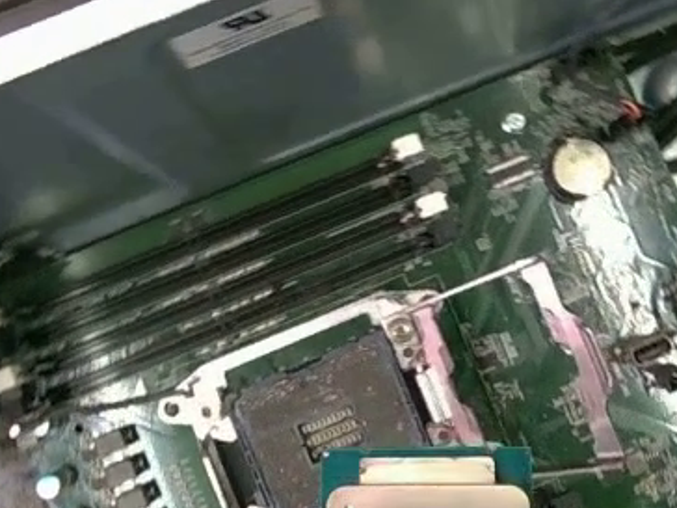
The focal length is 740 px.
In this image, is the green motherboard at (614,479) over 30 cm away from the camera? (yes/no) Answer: No
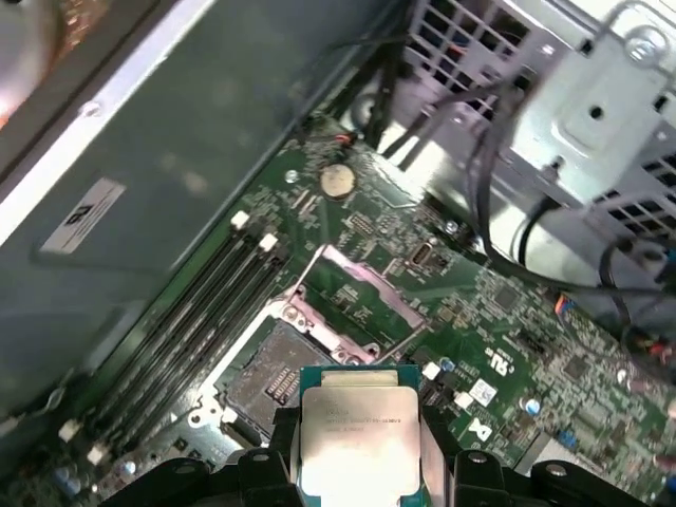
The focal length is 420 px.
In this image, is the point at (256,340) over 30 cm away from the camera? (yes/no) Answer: No
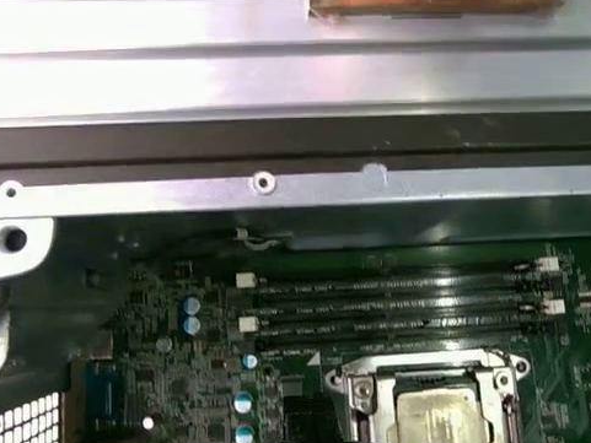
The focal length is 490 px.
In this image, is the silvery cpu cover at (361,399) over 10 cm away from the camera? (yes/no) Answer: Yes
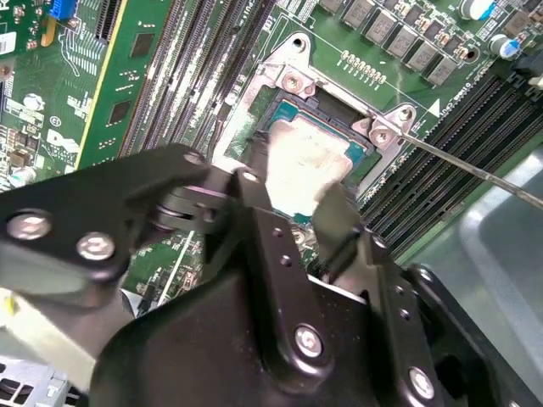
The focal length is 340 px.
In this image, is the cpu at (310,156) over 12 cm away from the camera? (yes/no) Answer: Yes
